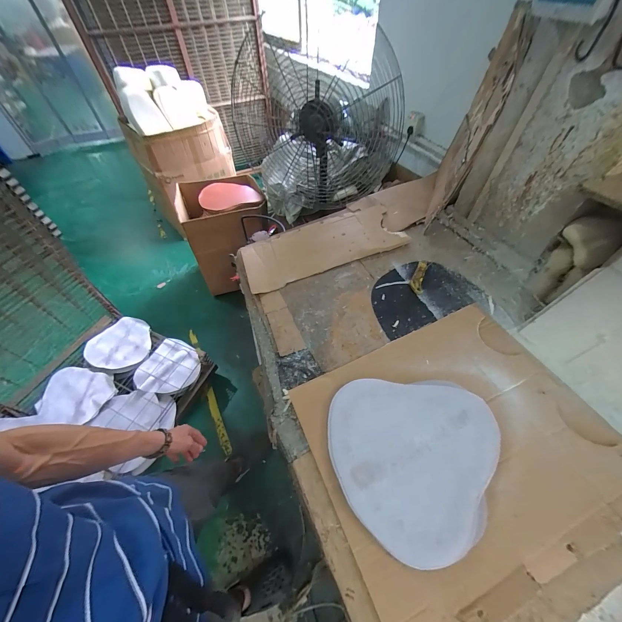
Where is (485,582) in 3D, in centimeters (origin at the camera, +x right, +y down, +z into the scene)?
(30.3, 47.2, 46.3)

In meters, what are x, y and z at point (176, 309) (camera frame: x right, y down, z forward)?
(-0.968, -0.009, 1.921)

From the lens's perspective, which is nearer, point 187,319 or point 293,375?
point 293,375

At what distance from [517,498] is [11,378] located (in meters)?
1.941

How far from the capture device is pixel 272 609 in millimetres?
970

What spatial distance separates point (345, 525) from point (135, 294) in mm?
2046

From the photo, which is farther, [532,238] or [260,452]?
[260,452]

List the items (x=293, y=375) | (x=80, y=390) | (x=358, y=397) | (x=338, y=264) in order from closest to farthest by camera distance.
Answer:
(x=358, y=397) < (x=293, y=375) < (x=338, y=264) < (x=80, y=390)

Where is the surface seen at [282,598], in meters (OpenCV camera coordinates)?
(-0.104, 1.054, 0.976)

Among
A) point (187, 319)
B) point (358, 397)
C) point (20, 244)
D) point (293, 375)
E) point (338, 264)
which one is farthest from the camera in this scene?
point (187, 319)

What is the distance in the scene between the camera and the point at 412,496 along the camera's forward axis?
0.512m

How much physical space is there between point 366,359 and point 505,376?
0.349 metres

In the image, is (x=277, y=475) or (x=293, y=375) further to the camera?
(x=277, y=475)

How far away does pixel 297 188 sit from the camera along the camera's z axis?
52.42 inches

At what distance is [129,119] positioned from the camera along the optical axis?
5.988 feet

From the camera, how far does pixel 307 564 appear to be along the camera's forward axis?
1057mm

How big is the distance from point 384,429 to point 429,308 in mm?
415

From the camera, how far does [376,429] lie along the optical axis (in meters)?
0.589

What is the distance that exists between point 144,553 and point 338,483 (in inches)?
14.12

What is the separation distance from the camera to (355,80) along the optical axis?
7.049 feet

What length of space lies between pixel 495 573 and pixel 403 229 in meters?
0.960

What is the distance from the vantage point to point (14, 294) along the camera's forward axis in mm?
1095

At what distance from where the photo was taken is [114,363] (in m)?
1.369
